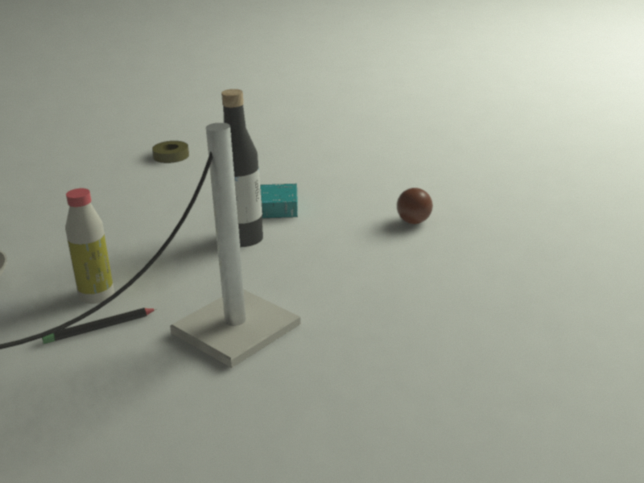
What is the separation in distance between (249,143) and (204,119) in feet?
1.94

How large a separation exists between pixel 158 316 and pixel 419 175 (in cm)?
58.0

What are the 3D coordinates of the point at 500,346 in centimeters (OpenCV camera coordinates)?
(21.6, 12.7, 98.8)

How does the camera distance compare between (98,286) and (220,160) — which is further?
(98,286)

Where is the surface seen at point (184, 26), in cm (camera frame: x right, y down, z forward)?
(-41.3, -64.5, 245.9)

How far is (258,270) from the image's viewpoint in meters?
1.16

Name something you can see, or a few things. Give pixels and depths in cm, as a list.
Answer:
- ball (414,205): 124.3 cm
- bottle (244,170): 117.0 cm

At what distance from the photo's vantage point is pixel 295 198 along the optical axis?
4.290 ft

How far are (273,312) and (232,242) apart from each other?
0.13 meters

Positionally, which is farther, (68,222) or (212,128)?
(68,222)

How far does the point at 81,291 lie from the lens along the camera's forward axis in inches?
43.00

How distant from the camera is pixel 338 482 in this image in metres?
0.80

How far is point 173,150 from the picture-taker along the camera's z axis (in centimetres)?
152.9

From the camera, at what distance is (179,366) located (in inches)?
38.16

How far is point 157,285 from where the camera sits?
113.5cm

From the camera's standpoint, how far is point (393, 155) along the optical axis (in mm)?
1527

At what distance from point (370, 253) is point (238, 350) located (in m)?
0.31

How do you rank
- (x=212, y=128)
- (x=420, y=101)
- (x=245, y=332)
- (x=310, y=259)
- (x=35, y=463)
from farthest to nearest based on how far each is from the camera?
(x=420, y=101), (x=310, y=259), (x=245, y=332), (x=212, y=128), (x=35, y=463)
